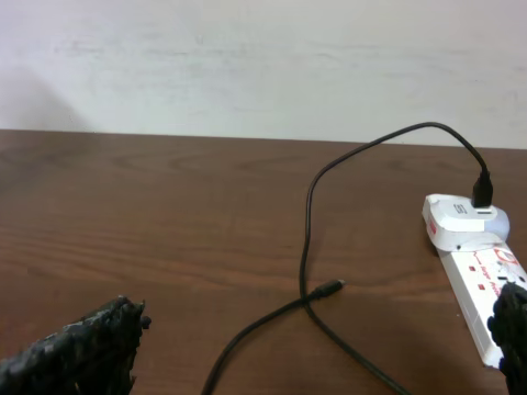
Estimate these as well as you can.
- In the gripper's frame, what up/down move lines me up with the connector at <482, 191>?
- down 6.1 cm
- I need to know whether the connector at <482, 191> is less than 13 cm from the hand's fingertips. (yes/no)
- no
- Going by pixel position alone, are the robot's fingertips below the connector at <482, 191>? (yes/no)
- yes
